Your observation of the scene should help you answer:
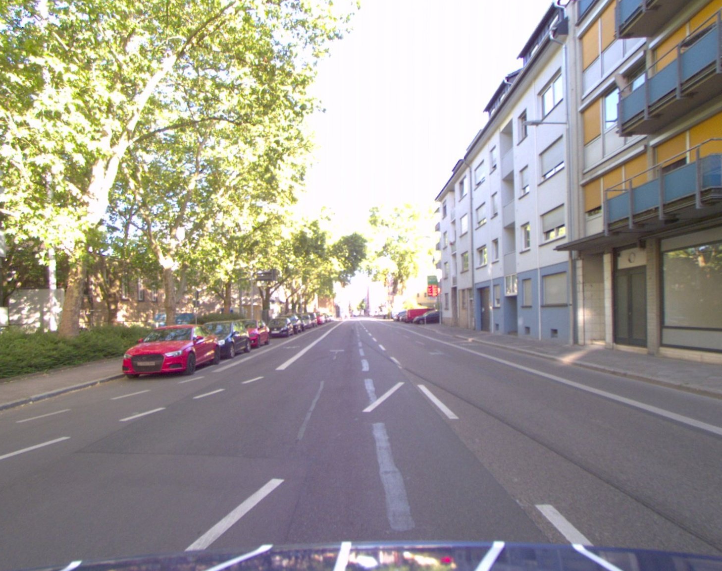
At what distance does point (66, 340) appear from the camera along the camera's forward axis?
1405 centimetres

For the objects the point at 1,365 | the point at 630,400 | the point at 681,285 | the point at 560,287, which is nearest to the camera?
the point at 630,400

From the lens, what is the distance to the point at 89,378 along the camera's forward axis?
1240 cm

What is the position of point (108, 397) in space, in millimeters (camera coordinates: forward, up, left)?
(9825, -2540, 5689)

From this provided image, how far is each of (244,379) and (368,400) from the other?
182 inches

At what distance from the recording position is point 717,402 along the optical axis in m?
7.98

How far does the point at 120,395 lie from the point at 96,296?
121 feet

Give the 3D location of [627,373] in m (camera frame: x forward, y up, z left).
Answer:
(11.19, -2.22, -6.55)

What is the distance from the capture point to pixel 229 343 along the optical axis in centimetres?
1682

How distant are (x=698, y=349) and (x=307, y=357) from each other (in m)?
12.1

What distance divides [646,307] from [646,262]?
52.5 inches

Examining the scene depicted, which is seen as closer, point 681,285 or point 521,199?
point 681,285

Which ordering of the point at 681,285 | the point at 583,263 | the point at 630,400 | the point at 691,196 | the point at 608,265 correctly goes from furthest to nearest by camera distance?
the point at 583,263 > the point at 608,265 > the point at 681,285 > the point at 691,196 > the point at 630,400

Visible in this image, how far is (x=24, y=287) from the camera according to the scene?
118 ft

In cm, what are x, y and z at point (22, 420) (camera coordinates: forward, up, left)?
(788, -247, 619)

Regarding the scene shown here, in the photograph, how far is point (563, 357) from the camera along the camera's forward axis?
14909mm

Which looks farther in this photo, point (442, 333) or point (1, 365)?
point (442, 333)

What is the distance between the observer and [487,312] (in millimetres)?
31221

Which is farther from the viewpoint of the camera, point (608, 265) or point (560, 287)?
point (560, 287)

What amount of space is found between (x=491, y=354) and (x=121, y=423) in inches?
532

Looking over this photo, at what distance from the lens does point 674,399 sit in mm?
8502

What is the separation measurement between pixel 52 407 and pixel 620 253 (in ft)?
53.9

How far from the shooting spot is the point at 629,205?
12.2 meters
